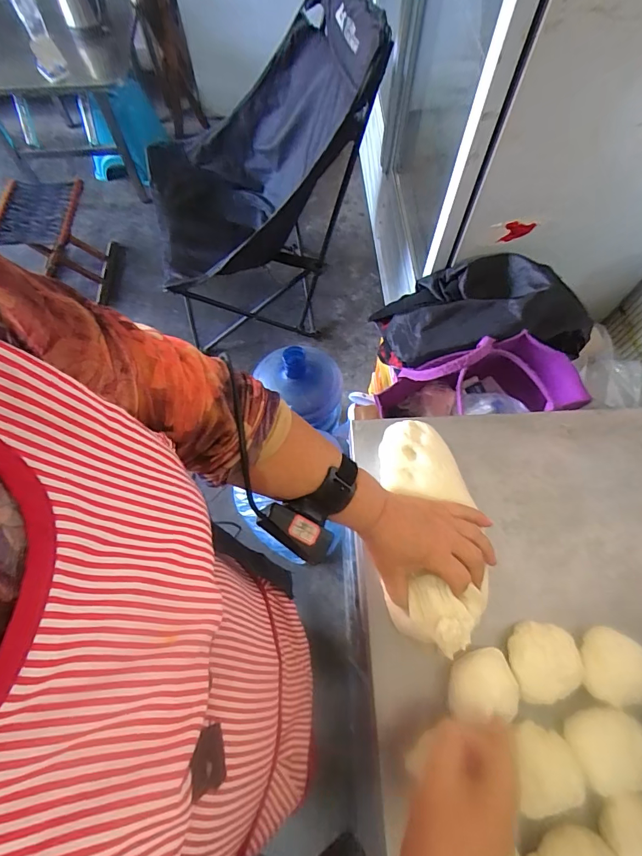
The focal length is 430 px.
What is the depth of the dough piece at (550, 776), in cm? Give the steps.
Edge pixels: (533, 721), (533, 820)
Physical span: about 8.9 cm
Span in pixels = 820 - 721 = 99 px
Distance = focal length * physical span / span in pixels = 430 * 8.9 / 99 = 38.7 cm
